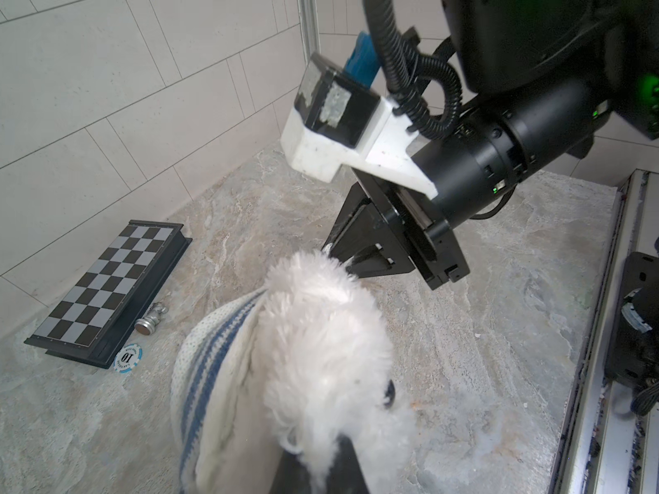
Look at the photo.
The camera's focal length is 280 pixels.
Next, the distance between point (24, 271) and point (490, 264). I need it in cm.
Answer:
~77.3 centimeters.
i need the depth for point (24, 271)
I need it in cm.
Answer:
~44.9 centimeters.
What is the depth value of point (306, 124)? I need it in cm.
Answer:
~12.7 centimeters.
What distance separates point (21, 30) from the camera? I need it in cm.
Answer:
~37.7 centimeters.
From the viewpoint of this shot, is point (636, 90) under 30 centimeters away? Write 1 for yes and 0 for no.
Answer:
1
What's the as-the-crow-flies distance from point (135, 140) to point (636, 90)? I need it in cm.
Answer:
~65.9 centimeters.
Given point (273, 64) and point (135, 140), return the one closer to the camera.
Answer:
Point (135, 140).
